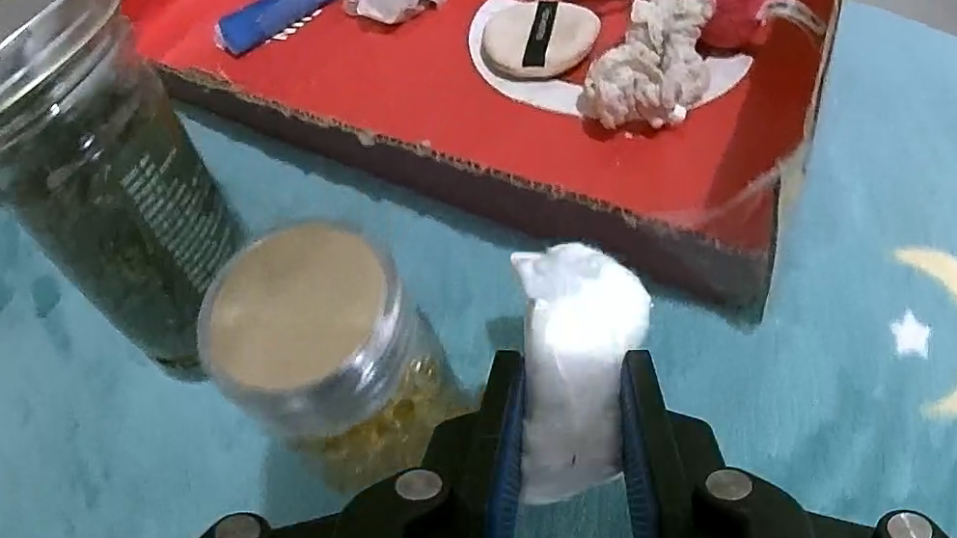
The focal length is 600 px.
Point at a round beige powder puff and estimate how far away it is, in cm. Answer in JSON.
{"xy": [510, 28], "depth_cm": 25.7}
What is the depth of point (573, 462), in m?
0.108
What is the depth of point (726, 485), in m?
0.077
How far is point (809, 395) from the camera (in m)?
0.158
